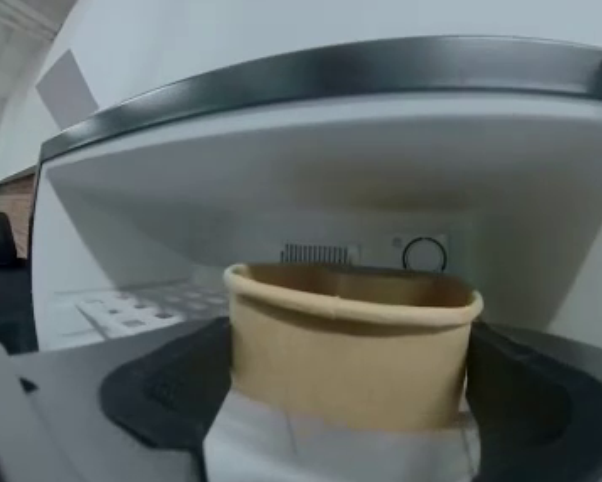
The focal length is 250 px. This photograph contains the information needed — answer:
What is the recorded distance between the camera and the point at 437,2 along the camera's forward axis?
27.2 centimetres

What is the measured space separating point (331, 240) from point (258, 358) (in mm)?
205

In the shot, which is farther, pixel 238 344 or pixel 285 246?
pixel 285 246

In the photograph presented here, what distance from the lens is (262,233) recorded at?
31.0 cm

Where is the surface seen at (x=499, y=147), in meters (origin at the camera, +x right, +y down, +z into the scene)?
(0.066, -0.030, 0.065)

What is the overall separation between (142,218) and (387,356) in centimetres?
29.1

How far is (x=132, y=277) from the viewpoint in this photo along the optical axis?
0.269 meters

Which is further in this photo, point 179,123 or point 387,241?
point 387,241

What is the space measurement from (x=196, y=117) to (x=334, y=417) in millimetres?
117

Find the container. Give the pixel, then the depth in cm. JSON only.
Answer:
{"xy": [348, 348], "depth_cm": 6.9}

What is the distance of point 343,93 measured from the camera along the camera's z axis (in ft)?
0.227

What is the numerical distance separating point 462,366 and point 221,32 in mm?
671

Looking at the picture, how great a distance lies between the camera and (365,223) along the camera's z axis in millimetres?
259

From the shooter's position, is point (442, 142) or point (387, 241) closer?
point (442, 142)

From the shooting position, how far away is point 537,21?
20.3 centimetres

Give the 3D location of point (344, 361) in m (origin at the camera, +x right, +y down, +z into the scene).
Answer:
(0.011, 0.035, 0.070)

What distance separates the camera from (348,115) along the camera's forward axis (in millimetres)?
70

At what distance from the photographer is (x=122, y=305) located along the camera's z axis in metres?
0.215
